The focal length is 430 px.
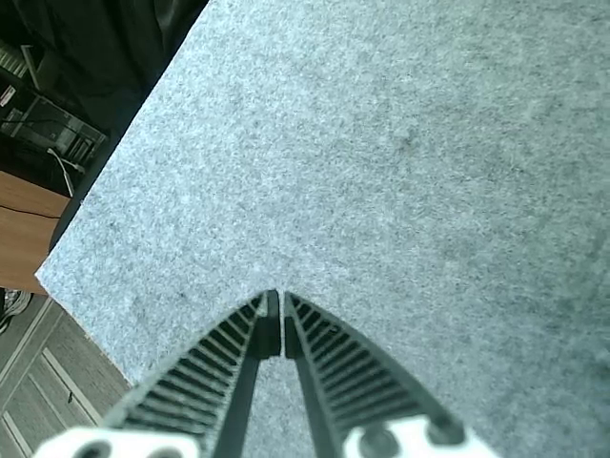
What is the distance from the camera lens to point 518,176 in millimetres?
250

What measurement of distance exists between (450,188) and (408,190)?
25mm

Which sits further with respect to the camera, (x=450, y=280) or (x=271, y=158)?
(x=271, y=158)

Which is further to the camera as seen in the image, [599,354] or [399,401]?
[599,354]

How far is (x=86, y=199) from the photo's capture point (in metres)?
0.403

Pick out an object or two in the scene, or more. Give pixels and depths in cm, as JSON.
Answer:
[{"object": "wooden floor", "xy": [29, 382], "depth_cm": 127.2}]

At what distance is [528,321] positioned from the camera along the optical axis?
0.747 feet

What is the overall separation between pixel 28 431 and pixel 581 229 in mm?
1471

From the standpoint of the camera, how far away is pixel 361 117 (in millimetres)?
304

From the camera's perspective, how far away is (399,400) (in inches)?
3.46

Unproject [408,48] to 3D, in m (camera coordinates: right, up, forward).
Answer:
(0.074, 0.127, 0.303)

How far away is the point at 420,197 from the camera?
10.63 inches

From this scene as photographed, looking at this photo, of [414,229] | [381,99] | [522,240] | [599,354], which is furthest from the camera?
[381,99]

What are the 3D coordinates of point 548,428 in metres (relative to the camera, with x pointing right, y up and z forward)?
(0.120, -0.098, 0.211)

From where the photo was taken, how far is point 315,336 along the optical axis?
114 mm

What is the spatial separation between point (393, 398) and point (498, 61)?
25.4 cm

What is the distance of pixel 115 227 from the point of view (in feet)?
1.235

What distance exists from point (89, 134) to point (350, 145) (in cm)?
129.8
